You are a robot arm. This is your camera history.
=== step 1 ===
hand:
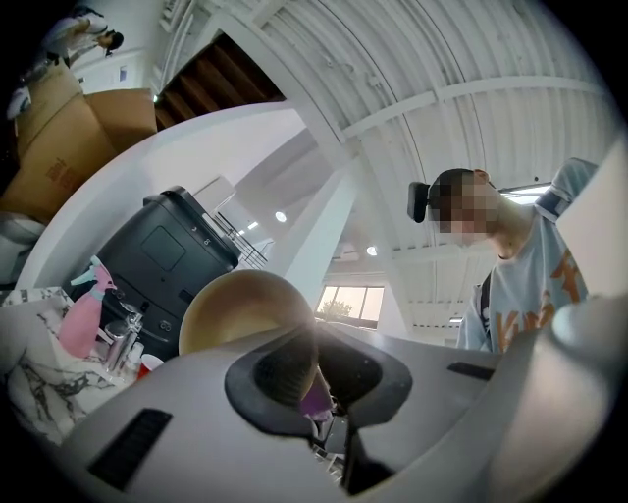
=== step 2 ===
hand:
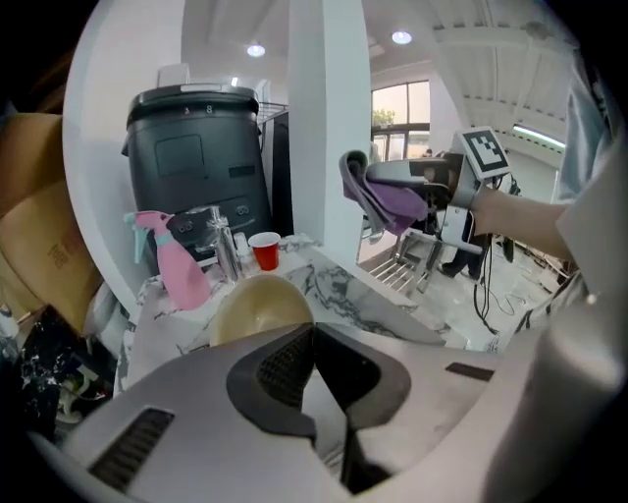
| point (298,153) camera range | 49.2 cm |
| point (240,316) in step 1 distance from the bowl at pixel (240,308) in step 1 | 0.7 cm |
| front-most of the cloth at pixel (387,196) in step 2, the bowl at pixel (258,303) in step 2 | the bowl |
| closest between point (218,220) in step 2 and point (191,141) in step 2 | point (218,220) in step 2 |
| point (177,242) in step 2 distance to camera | 20.9 cm |
